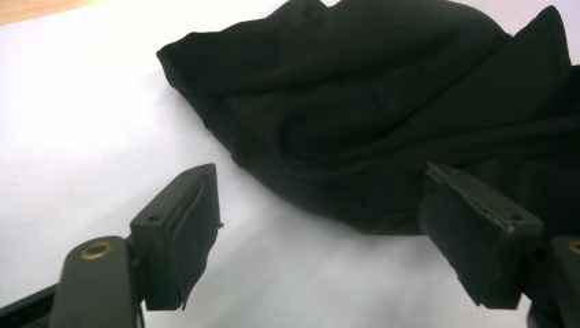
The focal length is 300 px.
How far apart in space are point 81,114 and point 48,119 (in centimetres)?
1.6

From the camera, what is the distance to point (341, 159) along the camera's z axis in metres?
0.148

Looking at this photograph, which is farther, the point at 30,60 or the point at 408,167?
the point at 30,60

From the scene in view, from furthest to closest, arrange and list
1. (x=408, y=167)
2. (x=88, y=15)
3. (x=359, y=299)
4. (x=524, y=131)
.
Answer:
(x=88, y=15) > (x=524, y=131) > (x=408, y=167) > (x=359, y=299)

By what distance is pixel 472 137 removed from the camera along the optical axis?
165 millimetres

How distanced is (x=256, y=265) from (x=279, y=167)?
43 millimetres

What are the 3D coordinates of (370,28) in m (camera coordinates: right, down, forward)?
(0.051, -0.088, 0.190)

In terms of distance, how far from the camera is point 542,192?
0.151 metres

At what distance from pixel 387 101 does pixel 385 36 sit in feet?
0.151

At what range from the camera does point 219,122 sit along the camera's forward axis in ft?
0.510

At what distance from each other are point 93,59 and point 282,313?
18.2 cm

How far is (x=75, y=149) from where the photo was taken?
146 millimetres

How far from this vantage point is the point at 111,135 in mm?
152

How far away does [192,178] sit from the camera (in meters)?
0.088

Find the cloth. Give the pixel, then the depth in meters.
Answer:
[383,116], 0.168 meters

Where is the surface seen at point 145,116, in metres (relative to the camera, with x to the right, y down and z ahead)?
(-0.078, -0.026, 0.160)

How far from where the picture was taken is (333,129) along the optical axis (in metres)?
0.159

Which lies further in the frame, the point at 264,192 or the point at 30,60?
the point at 30,60
